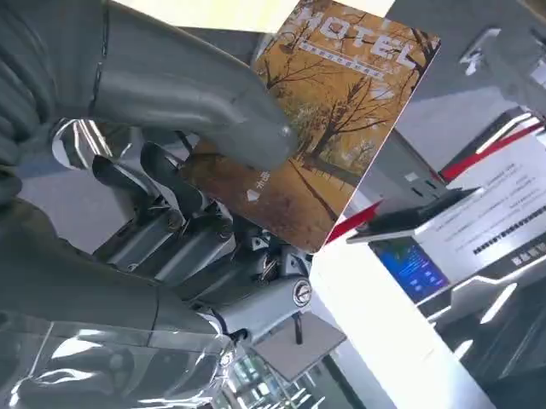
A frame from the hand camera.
The 3D distance between pixel x=526, y=216 and pixel x=472, y=95 comes to 2.50 m.
In camera coordinates, pixel x=520, y=62 has a depth of 2.90 m.
Seen from the camera, of pixel x=370, y=378 and pixel x=472, y=95 the further one is pixel x=472, y=95.
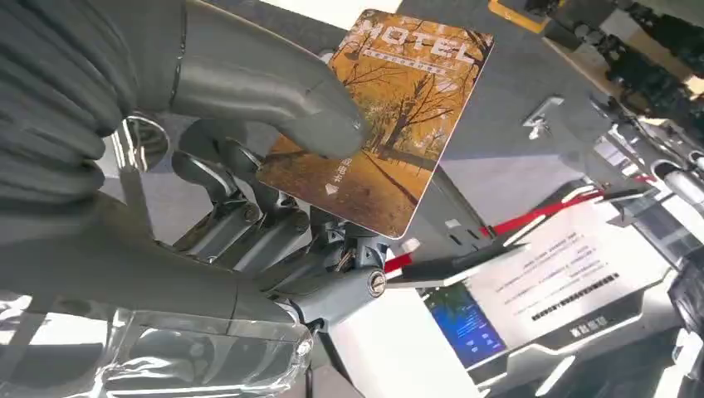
The 3D distance between pixel x=685, y=349 and pixel x=657, y=136 comes to 2.75 m.
In camera coordinates, pixel x=553, y=321 has a depth of 5.40 m.
Seen from the camera, of pixel x=675, y=83 and pixel x=502, y=89 the further one is pixel x=502, y=89.
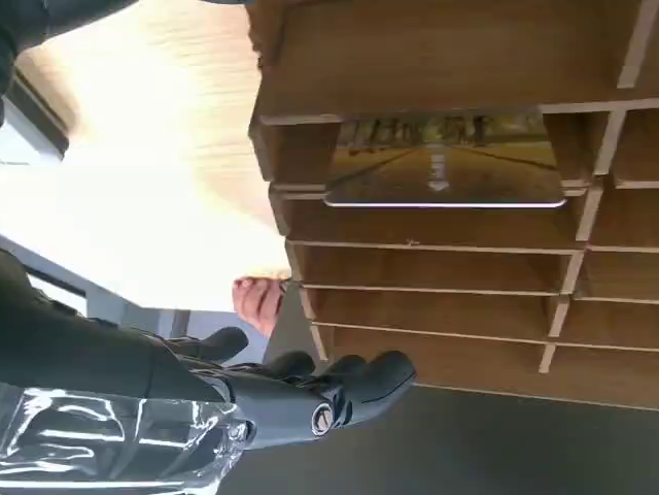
The 3D distance between the card at x=447, y=166 and pixel x=148, y=159 comes to 0.26 m.
In camera coordinates, pixel x=394, y=293 has a depth of 0.21 m.
Seen from the camera, of the card at x=447, y=166 and pixel x=649, y=236 the further one is pixel x=649, y=236.
